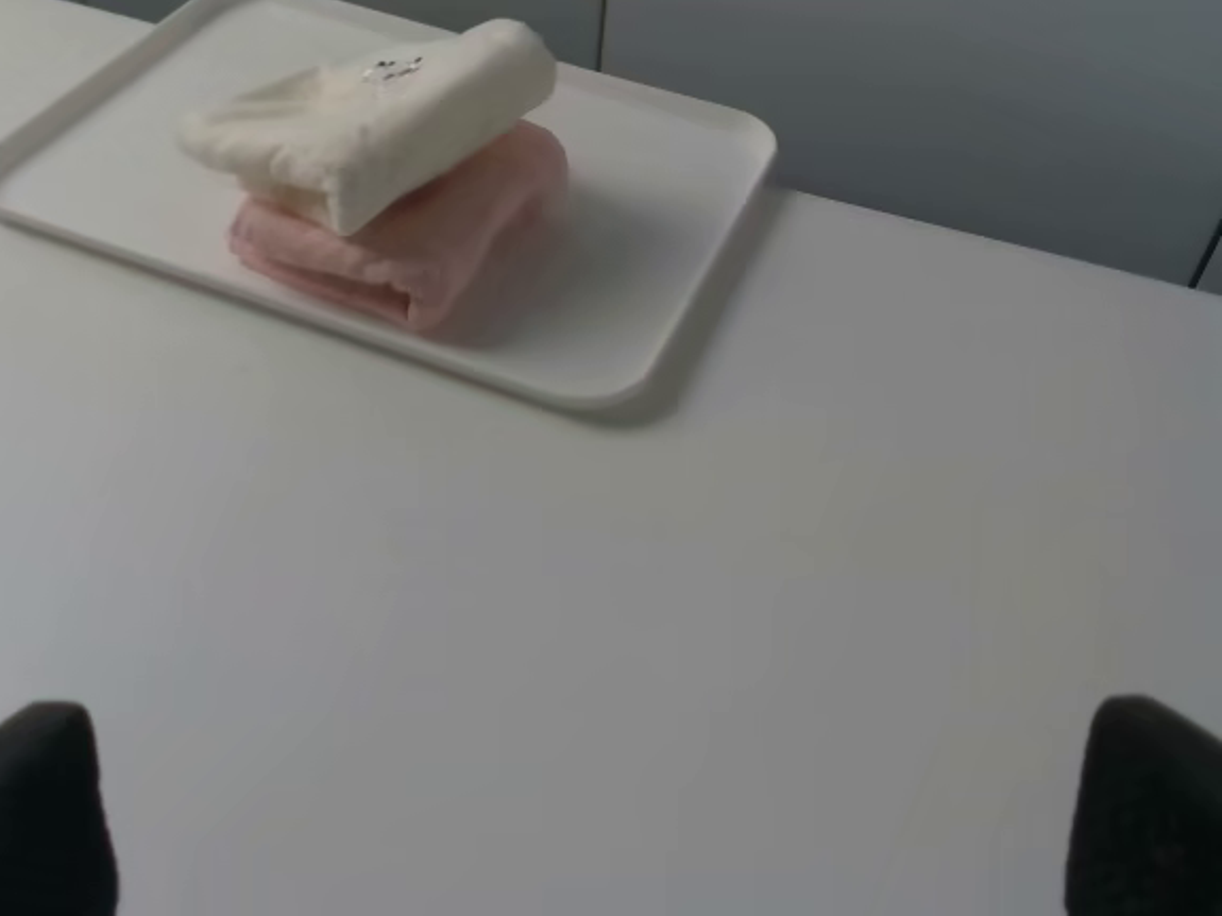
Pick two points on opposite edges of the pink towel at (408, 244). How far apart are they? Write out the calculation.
Real size ≈ 15.2 cm
Edge pixels: (276, 281), (550, 205)
Size in pixels = sqrt((550 - 276)^2 + (281 - 205)^2) = 284 px
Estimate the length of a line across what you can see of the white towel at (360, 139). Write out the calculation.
Real size ≈ 16.1 cm
Edge pixels: (245, 184), (554, 66)
Size in pixels = sqrt((554 - 245)^2 + (184 - 66)^2) = 331 px
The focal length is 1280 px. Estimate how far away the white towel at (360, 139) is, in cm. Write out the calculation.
Depth = focal length * real size / size in pixels = 1280 * 16.1 / 331 = 62.3 cm
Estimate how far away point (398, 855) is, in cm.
43.4
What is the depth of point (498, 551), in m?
0.527
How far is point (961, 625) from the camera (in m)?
0.513
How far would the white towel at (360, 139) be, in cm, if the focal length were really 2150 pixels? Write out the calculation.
Depth = focal length * real size / size in pixels = 2150 * 16.1 / 331 = 104.6 cm
